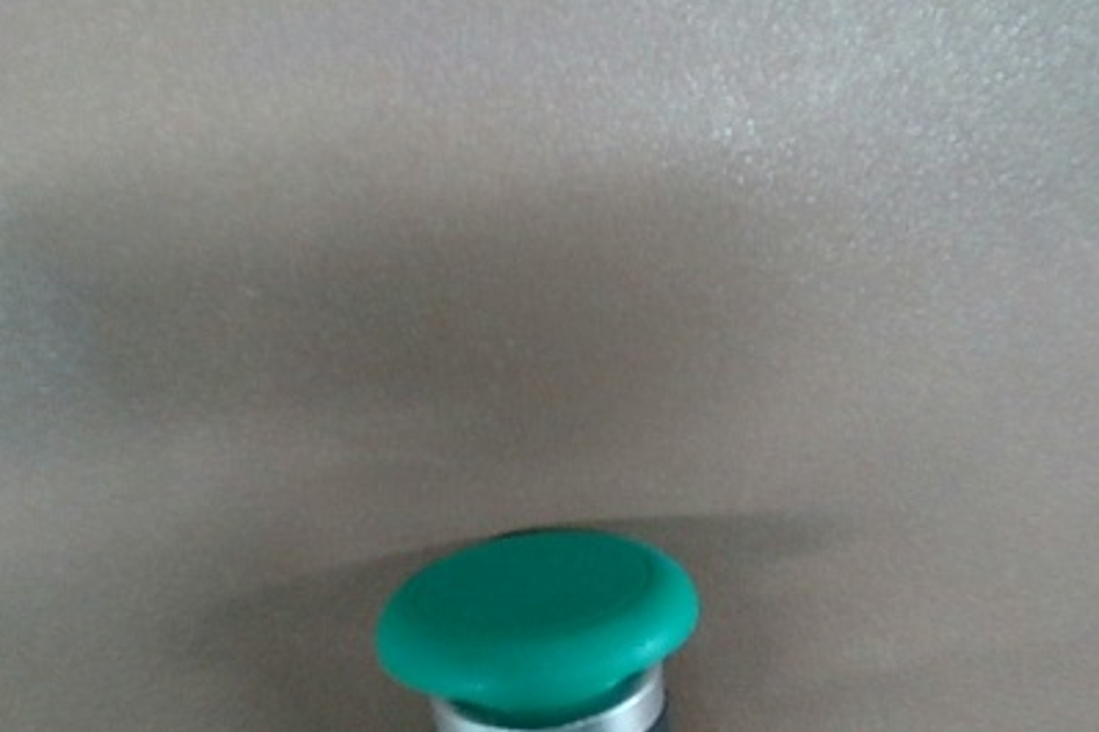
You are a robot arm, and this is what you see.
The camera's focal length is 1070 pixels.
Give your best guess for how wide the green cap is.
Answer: 0.038 m.
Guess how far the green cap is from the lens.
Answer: 0.125 m.
